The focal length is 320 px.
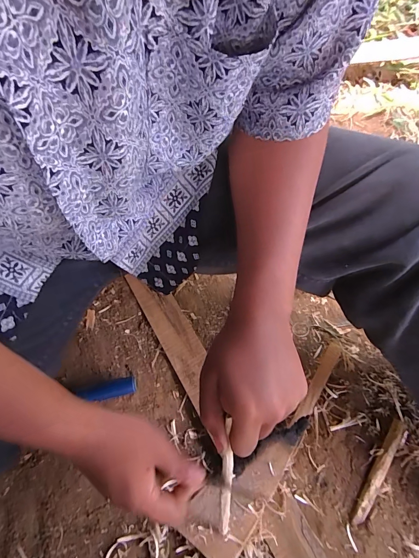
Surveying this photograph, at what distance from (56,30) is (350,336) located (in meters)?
0.561

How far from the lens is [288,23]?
220 mm

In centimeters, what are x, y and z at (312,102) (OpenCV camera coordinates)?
(8.2, -14.0, 25.7)

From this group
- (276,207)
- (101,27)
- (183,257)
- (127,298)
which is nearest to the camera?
(101,27)

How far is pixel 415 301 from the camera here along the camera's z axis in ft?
1.152

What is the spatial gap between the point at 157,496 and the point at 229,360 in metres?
0.139

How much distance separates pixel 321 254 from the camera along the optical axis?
0.369 metres

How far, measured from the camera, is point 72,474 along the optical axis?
0.435 metres

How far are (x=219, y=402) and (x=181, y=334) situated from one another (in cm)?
26.5

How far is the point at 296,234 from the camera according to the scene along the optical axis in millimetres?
302

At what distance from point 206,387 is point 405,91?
0.870 m

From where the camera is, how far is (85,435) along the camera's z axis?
260 mm

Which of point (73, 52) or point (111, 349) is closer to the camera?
point (73, 52)

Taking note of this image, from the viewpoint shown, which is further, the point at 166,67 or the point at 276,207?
the point at 276,207

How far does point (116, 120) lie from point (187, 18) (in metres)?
0.073

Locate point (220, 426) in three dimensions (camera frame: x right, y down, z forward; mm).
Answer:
(10, 126, 275)

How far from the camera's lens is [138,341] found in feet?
1.762

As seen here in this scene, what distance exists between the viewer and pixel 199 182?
13.59 inches

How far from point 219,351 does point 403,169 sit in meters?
0.257

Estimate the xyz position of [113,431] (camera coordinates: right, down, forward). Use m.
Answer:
(-0.080, 0.127, 0.270)

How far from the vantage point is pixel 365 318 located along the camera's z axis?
1.304 ft

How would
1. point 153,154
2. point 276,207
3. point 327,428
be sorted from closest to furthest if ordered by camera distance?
point 153,154 → point 276,207 → point 327,428

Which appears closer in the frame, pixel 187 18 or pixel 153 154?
pixel 187 18
